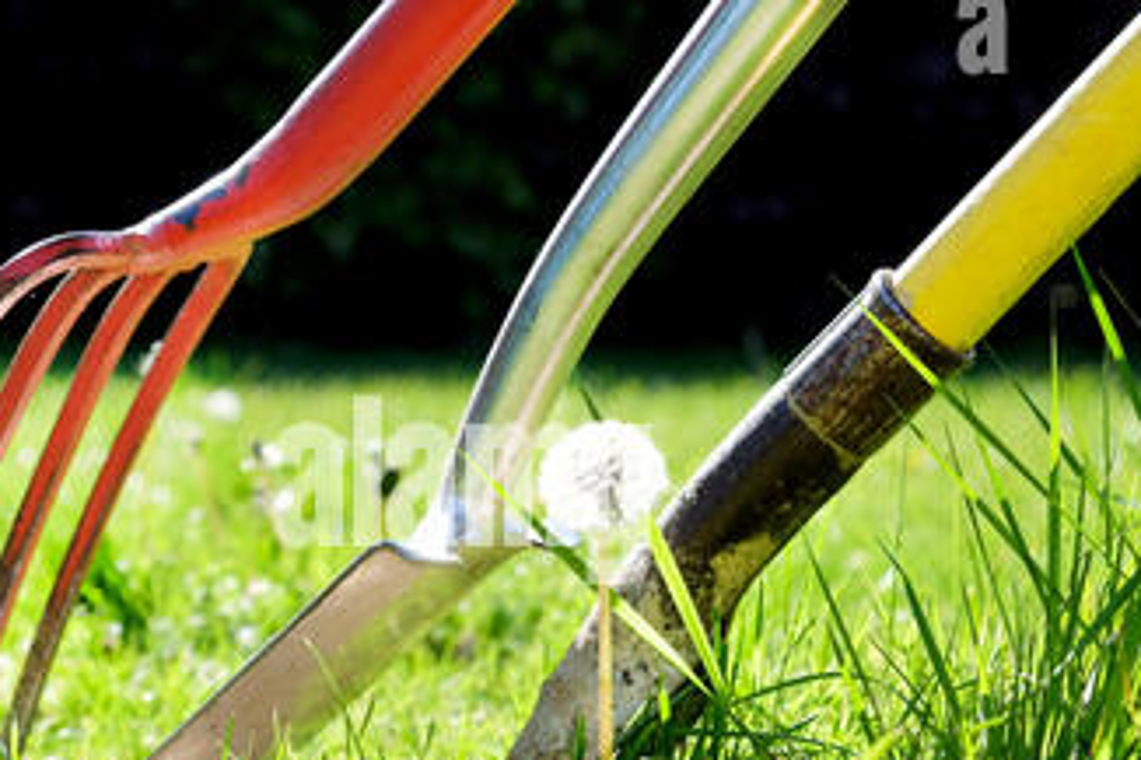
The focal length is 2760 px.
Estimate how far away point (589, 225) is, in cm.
75.8
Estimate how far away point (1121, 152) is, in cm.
72.3
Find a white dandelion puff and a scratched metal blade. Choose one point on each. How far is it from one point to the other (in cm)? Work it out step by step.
White dandelion puff: at (600, 478), depth ≈ 73.7 cm
Scratched metal blade: at (299, 677), depth ≈ 80.7 cm
Offset in the image plane ≈ 10.2 cm
Depth offset = 80.7 - 73.7 = 7.0 cm
Straight-line distance = sqrt(offset in the image plane^2 + depth offset^2) = sqrt(10.2^2 + 7.0^2) = 12.4 cm
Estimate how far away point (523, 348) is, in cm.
77.1
